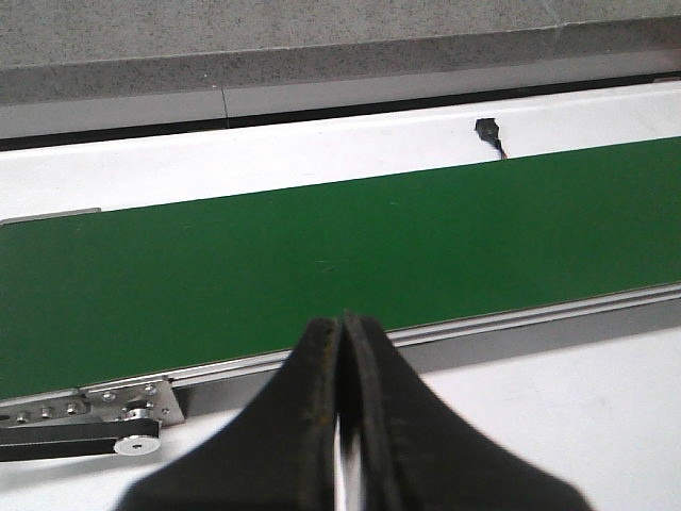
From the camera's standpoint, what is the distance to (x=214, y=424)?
0.376 metres

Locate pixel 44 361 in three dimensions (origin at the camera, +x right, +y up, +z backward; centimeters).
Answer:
(-18.6, -8.1, -33.0)

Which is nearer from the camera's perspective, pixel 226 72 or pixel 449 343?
pixel 449 343

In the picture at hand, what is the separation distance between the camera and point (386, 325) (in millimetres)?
353

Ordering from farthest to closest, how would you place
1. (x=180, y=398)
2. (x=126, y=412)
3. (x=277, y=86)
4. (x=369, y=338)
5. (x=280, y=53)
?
(x=277, y=86) > (x=280, y=53) > (x=180, y=398) > (x=126, y=412) > (x=369, y=338)

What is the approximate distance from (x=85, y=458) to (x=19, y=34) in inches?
16.72

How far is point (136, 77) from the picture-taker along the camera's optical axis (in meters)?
0.525

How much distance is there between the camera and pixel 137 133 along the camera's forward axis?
1.916ft

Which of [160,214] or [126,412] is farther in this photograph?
[160,214]

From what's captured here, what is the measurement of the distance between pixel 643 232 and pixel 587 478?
0.614 feet

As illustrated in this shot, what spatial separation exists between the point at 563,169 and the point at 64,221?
0.413 metres

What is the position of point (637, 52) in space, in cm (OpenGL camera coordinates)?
(35.0, 21.2, -62.2)

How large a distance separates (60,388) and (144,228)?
131 mm

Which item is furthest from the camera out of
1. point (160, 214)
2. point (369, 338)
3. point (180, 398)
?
point (160, 214)

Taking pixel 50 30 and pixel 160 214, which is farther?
pixel 50 30

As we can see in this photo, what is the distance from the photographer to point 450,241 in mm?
401

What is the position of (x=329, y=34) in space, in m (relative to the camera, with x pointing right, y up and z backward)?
(-0.013, 0.206, -0.548)

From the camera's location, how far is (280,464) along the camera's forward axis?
6.4cm

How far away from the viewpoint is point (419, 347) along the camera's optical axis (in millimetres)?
416

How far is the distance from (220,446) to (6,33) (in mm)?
615

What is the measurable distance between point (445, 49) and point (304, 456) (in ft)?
1.833

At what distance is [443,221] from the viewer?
414 millimetres

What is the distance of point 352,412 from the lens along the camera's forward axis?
0.319ft
